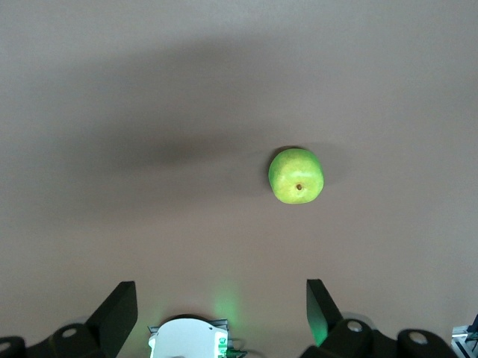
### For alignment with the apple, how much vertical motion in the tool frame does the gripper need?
Up 1.5 in

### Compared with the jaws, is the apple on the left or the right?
Right

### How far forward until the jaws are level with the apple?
About 9.8 in

